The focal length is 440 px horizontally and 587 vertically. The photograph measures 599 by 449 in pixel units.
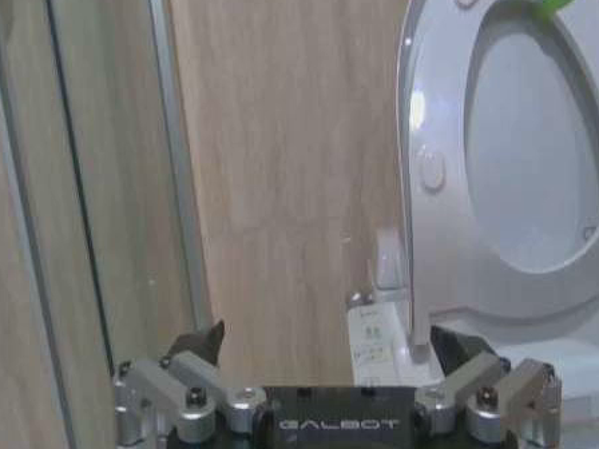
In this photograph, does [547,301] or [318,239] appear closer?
[547,301]

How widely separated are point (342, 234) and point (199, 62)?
1.353 feet

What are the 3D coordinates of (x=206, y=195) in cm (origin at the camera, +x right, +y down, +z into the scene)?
(-20.6, -4.8, 96.0)

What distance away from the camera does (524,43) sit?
2.110ft

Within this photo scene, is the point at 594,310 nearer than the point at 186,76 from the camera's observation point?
Yes

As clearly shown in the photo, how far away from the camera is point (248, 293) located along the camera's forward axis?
3.206 feet

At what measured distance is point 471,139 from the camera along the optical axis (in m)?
0.644

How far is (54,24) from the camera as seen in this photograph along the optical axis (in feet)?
1.820

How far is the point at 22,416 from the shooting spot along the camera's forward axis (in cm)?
99.2

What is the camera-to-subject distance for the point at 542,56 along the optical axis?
0.642 metres

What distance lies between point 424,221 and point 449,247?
0.147 ft

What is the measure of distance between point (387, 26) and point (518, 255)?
446mm

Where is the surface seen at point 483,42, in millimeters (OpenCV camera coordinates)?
(275, -206, 638)

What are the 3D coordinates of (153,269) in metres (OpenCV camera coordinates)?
(-0.280, 0.063, 0.838)

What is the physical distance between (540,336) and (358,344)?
261 mm

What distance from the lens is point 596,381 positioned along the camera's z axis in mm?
605

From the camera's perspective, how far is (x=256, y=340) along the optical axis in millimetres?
983

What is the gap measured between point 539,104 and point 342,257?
1.490ft

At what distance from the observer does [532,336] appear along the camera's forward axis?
24.31 inches

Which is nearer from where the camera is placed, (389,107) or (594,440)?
(594,440)

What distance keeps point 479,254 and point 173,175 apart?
0.610 meters
